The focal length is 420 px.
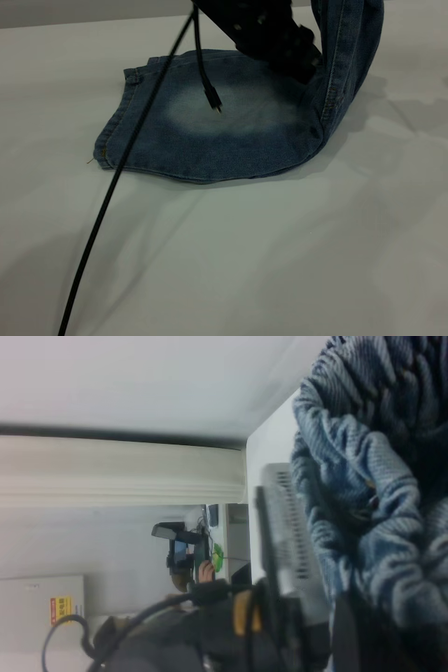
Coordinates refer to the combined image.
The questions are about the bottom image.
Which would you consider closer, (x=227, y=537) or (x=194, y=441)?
(x=194, y=441)

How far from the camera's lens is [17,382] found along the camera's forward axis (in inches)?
29.75

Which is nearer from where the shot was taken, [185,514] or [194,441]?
[194,441]

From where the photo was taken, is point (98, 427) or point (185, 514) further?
point (185, 514)

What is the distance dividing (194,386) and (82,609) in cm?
288.0

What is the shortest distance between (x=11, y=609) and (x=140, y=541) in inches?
41.35

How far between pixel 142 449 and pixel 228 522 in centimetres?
87.2

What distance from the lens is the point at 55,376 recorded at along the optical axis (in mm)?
730

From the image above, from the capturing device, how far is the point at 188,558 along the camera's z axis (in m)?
2.618

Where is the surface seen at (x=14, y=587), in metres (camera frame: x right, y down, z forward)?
(-1.514, 0.578, 3.156)

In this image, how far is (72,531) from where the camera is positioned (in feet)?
10.848

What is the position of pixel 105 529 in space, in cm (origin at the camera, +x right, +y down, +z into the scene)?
(-90.3, 16.2, 336.5)

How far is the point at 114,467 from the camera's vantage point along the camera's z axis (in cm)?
101.3

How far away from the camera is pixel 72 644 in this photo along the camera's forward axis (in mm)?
3222

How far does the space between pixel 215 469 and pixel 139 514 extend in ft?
7.142

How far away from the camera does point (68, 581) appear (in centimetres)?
326.0

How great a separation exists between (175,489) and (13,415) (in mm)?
393

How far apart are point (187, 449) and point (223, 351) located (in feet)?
1.474

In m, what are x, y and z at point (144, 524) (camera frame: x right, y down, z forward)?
(-0.614, 0.121, 3.430)

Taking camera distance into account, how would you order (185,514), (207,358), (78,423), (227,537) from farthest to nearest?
(185,514)
(227,537)
(78,423)
(207,358)

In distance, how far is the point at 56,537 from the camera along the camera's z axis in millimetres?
3284

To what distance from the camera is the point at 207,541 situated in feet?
7.028

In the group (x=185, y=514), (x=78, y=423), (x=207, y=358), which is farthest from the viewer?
(x=185, y=514)
